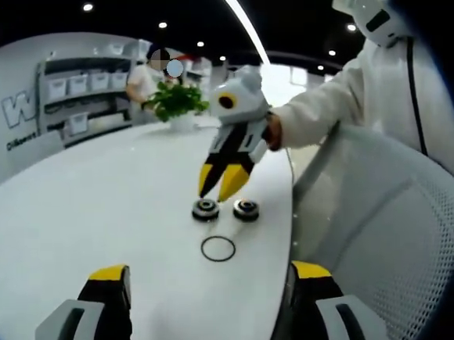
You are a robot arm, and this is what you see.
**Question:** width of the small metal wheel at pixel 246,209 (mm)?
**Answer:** 40 millimetres

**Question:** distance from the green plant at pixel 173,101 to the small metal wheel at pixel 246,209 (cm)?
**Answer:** 77.6 centimetres

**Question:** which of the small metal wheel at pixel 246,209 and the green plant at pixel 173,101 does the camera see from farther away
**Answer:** the green plant

